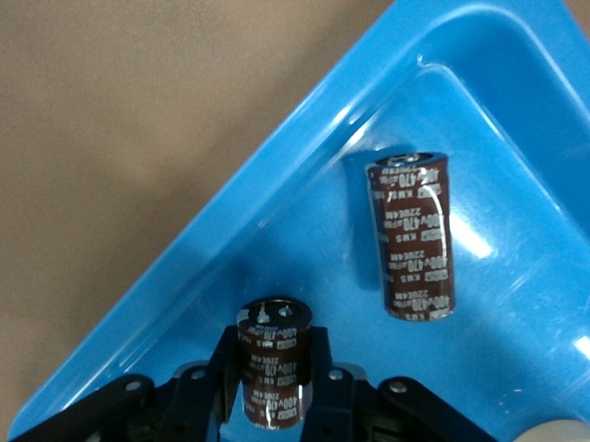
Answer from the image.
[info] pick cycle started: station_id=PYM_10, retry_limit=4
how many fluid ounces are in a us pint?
there are 16 us fluid ounces in a us pint.

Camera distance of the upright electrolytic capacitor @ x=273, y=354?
132 millimetres

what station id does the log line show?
the station id in the log is PYM_10.

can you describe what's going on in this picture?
a black gripper is reaching into a shiny blue plastic tray and has its fingers around a dark brown cylindrical capacitor. another similar capacitor with white printing sits in the tray to the right. the tray rests on a plain brown surface, and part of a pale rounded object shows in the bottom right corner.

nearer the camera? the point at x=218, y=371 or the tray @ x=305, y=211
the point at x=218, y=371

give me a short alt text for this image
a black gripper holding one of two brown capacitors in a blue plastic tray.

